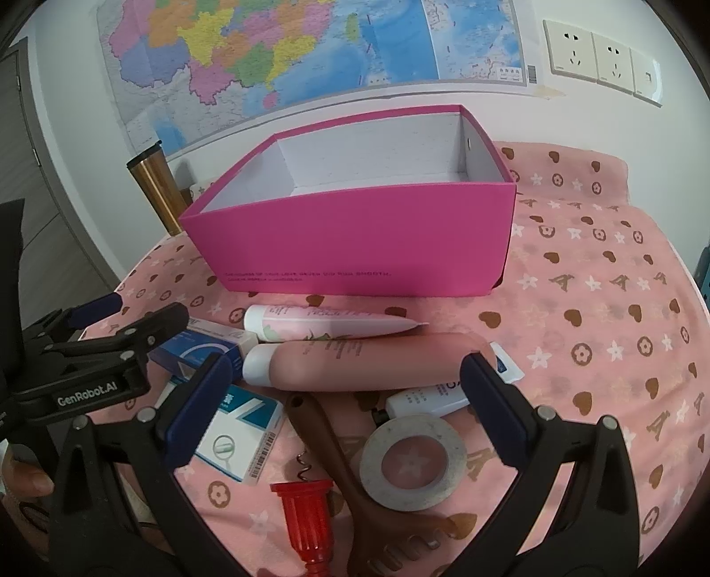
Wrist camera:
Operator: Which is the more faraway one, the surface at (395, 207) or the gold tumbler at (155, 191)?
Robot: gold tumbler at (155, 191)
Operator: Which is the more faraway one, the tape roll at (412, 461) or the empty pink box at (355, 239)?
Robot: empty pink box
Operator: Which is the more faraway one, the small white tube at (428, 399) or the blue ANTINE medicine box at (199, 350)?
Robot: blue ANTINE medicine box
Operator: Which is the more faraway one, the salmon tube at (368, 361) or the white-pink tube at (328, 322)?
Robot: white-pink tube
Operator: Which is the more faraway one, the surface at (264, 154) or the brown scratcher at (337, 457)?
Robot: surface at (264, 154)
